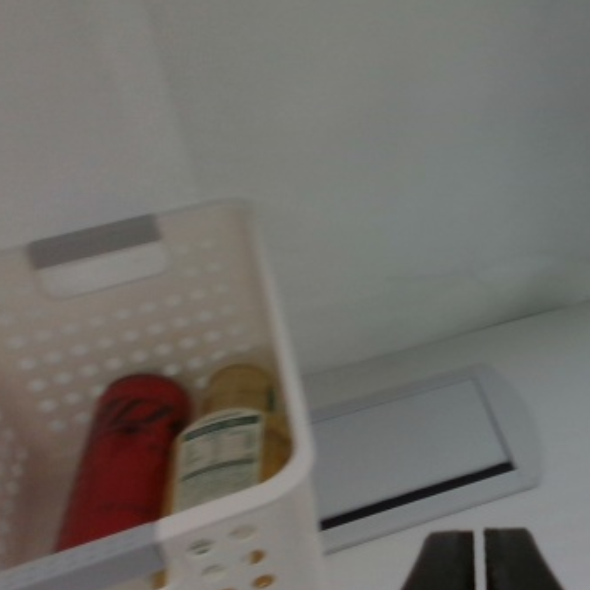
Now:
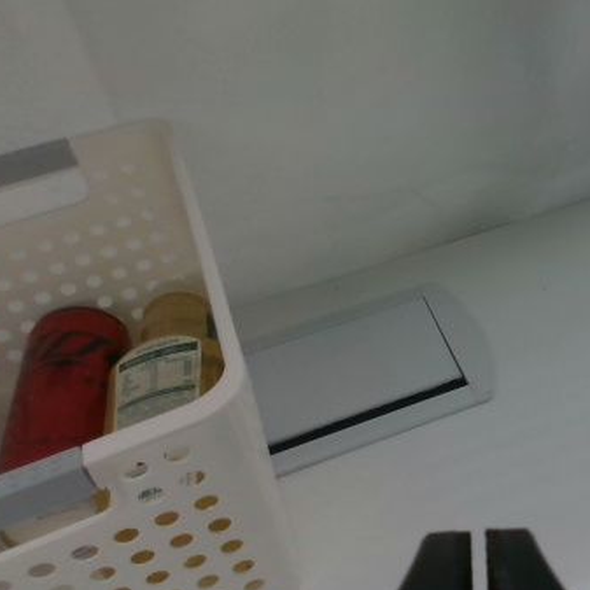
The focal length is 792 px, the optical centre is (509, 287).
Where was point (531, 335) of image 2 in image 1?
[580, 422]
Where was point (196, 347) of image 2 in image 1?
[258, 421]
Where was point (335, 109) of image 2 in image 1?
[401, 194]
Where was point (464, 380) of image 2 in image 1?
[512, 465]
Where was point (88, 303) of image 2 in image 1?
[156, 371]
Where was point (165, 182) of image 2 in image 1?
[239, 259]
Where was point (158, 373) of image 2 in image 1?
[220, 445]
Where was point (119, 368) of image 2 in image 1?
[183, 438]
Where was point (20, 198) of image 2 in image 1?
[103, 269]
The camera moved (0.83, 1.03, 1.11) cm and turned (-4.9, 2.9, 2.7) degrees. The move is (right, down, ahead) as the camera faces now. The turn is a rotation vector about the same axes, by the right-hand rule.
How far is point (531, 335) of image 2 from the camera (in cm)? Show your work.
Same point in image 1: (580, 422)
Lens distortion: small
Without the rotation = (580, 422) rotated by (4.9, -2.9, -2.7) degrees = (544, 350)
Disparity in y = 350 - 335 = 15 px
Pixels from centre = 350 - 287 = 63 px
Depth = (focal length × move down - pixels from centre × move ahead) / disparity = (792 × 1.03 - 63 × 1.11) / 15 = (815.76 - 69.93) / 15 = 745.83 / 15 = 49.7 cm
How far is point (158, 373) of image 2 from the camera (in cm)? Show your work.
Same point in image 1: (220, 445)
Lens distortion: small
Without the rotation = (220, 445) rotated by (4.9, -2.9, -2.7) degrees = (184, 392)
Disparity in x = 184 - 158 = 26 px
Pixels from centre = 184 - 509 = -325 px
Depth = (focal length × move right - pixels from centre × move ahead) / disparity = (792 × 0.83 - (-325) × 1.11) / 26 = (657.36 - (-360.75)) / 26 = 1018.11 / 26 = 39.2 cm
